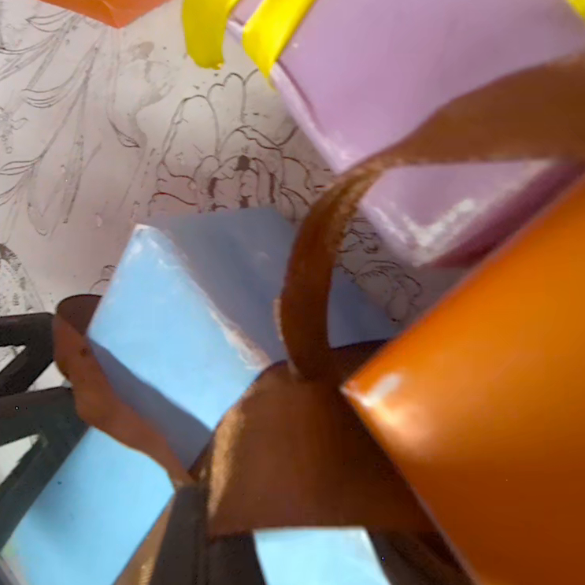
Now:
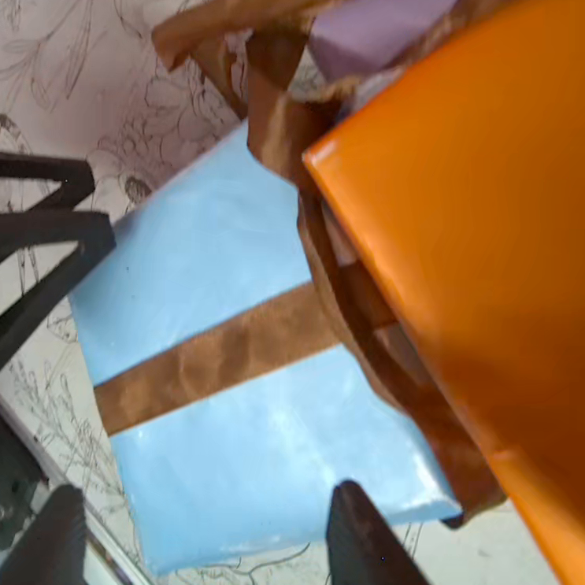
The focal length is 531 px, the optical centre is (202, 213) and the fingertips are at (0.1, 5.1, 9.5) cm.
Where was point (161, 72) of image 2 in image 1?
[162, 189]
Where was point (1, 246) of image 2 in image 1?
out of view
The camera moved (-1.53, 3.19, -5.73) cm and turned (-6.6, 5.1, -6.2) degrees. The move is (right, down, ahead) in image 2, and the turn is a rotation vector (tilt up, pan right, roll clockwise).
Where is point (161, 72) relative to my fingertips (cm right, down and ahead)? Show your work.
Match in image 1: (162, 189)
Lens distortion: small, but non-square pixels can throw off triangulation
Depth ≈ 31.5 cm
Right of the camera ≈ -2.4 cm
Down from the camera ≈ -7.8 cm
From the fingertips = (right, down, depth) - fingertips = (-2.4, -7.8, 31.5) - (0.1, 5.1, 9.5) = (-2.5, -12.9, 22.0) cm
If I closed now, would that point be between the fingertips? no
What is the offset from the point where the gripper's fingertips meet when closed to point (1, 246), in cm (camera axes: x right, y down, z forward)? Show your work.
Match in image 1: out of view, so can't triangulate
Depth ≈ 18.3 cm
Right of the camera = (x - centre x) · depth / focal length = (1 - 202) · 18.3 / 531 = -6.9 cm
Down from the camera = (y - centre y) · depth / focal length = (246 - 213) · 18.3 / 531 = 1.1 cm
From the fingertips = (right, down, depth) - fingertips = (-6.9, 1.1, 18.3) - (0.1, 5.1, 9.5) = (-7.0, -4.0, 8.8) cm
If I closed now, would that point be between the fingertips? no
